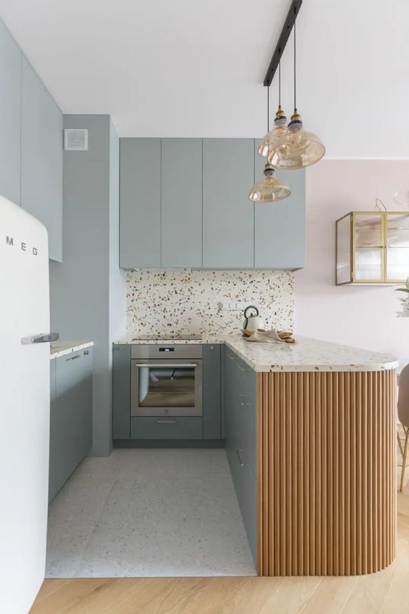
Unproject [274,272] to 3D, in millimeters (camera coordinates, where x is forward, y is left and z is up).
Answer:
(3291, -707, 342)

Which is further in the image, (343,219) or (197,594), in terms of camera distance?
(343,219)

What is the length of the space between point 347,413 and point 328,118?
2.31m

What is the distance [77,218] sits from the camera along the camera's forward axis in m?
2.52

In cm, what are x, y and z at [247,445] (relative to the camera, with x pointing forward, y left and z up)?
(158, -21, -67)

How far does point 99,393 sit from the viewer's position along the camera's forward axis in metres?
2.51

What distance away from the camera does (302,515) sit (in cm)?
133

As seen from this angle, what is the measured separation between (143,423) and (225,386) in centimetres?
72

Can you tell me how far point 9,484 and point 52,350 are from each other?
1.01 metres

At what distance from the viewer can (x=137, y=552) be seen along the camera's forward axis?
4.91ft

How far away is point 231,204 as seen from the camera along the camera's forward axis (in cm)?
287

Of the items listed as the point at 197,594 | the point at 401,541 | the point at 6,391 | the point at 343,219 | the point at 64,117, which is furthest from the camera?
the point at 343,219

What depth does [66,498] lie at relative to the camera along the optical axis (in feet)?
6.39

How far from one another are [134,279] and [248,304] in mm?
1153

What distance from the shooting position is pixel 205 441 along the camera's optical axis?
271 centimetres

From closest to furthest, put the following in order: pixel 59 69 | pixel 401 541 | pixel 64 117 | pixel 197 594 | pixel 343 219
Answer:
pixel 197 594 → pixel 401 541 → pixel 59 69 → pixel 64 117 → pixel 343 219

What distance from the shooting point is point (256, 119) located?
2.59m

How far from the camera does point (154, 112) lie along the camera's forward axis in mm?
2479

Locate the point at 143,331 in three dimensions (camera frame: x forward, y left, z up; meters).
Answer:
(3.22, 0.60, -0.24)

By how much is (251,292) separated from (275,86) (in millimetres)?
1709

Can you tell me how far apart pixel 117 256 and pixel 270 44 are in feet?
5.91

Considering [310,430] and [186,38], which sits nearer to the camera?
[310,430]

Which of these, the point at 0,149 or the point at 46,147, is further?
the point at 46,147
